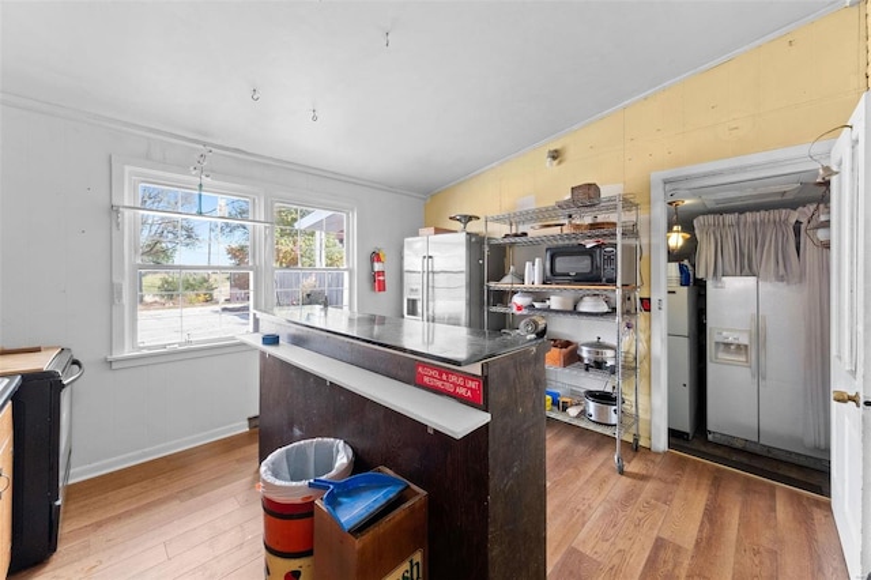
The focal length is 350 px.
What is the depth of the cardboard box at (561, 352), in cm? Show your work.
Opposite edges: (545, 356), (578, 356)
Real size ≈ 28.9 cm
Size in pixels = 578 - 545 = 33 px
Distance = focal length × real size / size in pixels = 350 × 28.9 / 33 = 306.5 cm
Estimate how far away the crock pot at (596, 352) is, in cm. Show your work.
Opposite edges: (578, 354), (616, 354)
Real size ≈ 30.8 cm
Size in pixels = 616 - 578 = 38 px
Distance = focal length × real size / size in pixels = 350 × 30.8 / 38 = 283.7 cm
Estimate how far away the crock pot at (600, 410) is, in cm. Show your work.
Opposite edges: (600, 390), (601, 424)
Real size ≈ 26.8 cm
Size in pixels = √((601 - 600)² + (424 - 390)²) = 34 px
Distance = focal length × real size / size in pixels = 350 × 26.8 / 34 = 275.9 cm
